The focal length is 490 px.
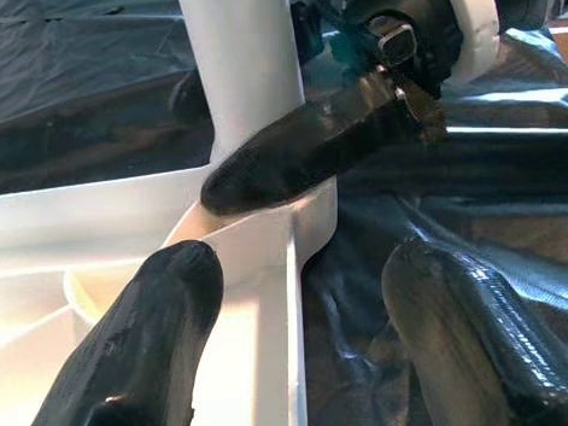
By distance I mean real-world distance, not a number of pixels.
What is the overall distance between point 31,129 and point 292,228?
0.612ft

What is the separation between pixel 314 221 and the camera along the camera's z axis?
0.184m

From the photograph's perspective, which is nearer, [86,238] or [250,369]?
[250,369]

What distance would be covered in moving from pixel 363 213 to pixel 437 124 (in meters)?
0.060

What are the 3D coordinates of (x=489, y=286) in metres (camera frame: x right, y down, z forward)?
(0.031, 0.011, 0.075)

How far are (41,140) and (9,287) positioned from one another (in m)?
0.126

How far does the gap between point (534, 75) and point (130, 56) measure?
0.248m

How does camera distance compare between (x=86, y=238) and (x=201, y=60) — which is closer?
(x=201, y=60)

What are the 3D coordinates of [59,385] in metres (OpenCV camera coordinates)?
(-0.029, 0.022, 0.063)

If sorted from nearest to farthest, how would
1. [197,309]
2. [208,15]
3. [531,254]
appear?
[197,309] → [208,15] → [531,254]

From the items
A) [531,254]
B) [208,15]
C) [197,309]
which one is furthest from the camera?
[531,254]

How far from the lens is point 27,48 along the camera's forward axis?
1.253ft

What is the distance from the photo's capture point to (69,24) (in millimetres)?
402

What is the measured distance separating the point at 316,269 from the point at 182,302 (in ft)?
0.381

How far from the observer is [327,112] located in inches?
6.19

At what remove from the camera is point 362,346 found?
0.532 ft

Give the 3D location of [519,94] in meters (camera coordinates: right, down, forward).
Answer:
(0.117, -0.059, 0.249)

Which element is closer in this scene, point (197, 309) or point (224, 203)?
point (197, 309)

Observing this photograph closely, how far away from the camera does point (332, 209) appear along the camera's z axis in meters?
0.192

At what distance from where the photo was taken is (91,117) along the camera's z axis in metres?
0.276

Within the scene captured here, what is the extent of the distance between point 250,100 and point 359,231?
0.246ft

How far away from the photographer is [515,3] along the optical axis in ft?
0.541

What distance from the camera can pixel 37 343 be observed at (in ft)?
0.494
